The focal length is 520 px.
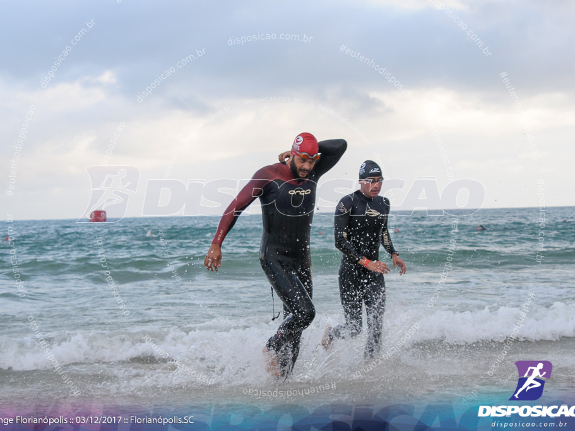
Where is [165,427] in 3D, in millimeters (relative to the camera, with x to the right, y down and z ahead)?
(-1011, 1760, 4335)

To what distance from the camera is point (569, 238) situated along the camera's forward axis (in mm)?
24546

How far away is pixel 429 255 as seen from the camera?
705 inches

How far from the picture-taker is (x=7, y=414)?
466 centimetres

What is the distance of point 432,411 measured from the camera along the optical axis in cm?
452

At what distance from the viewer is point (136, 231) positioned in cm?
3967

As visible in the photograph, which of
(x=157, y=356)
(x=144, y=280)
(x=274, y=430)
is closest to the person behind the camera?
(x=274, y=430)

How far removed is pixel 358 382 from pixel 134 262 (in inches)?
478

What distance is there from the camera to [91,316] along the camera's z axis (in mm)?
8597

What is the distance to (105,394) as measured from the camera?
17.1ft

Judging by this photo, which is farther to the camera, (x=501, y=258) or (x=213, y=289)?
(x=501, y=258)

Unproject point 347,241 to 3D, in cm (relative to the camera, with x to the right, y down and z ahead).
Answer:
(67, 29, 586)

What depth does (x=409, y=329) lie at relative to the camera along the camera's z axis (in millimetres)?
7401

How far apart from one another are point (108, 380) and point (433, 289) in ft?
23.4

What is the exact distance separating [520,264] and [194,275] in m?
9.37

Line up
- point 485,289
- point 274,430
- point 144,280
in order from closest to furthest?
point 274,430 < point 485,289 < point 144,280

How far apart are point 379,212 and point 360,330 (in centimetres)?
136

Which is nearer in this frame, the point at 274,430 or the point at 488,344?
the point at 274,430

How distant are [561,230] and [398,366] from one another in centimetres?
2867

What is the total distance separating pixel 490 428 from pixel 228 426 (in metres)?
2.12

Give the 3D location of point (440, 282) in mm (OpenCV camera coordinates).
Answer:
(3390, 1486, 11731)

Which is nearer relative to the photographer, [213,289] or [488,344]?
[488,344]

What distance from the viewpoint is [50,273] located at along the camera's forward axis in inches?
572
